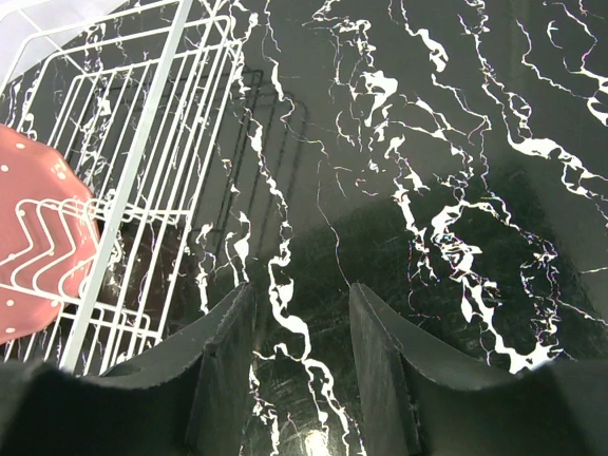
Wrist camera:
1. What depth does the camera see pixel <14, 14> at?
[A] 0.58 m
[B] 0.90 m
[A] 0.58 m
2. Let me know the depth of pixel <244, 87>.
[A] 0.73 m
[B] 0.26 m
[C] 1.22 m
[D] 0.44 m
[D] 0.44 m
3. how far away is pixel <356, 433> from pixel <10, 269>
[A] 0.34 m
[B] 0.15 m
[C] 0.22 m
[A] 0.34 m
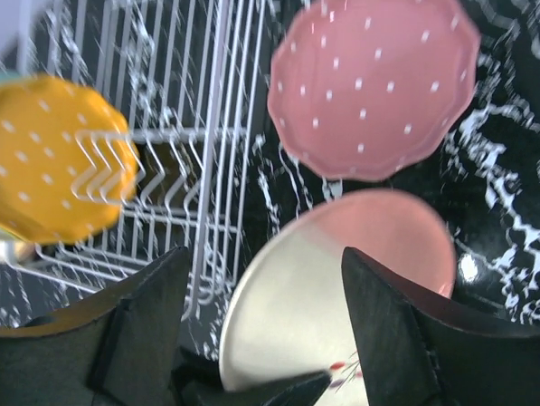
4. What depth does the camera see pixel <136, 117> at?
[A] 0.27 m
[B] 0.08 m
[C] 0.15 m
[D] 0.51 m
[D] 0.51 m
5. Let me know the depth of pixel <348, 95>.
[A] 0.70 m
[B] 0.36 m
[B] 0.36 m
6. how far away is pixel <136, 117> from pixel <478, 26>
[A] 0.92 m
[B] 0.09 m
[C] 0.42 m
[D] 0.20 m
[C] 0.42 m
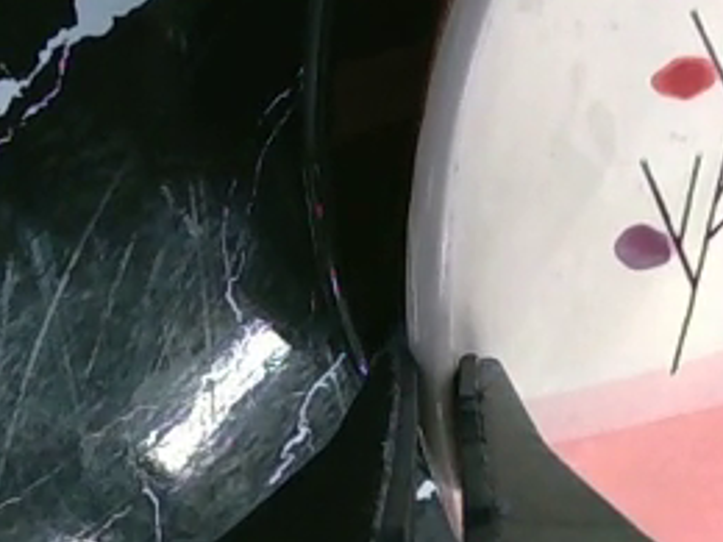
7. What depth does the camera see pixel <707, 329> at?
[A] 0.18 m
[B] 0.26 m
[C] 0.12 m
[A] 0.18 m
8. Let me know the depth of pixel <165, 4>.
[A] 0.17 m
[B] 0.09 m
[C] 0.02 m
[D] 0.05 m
[A] 0.17 m
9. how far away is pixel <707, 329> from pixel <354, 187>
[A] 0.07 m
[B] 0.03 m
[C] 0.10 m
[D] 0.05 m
[A] 0.07 m
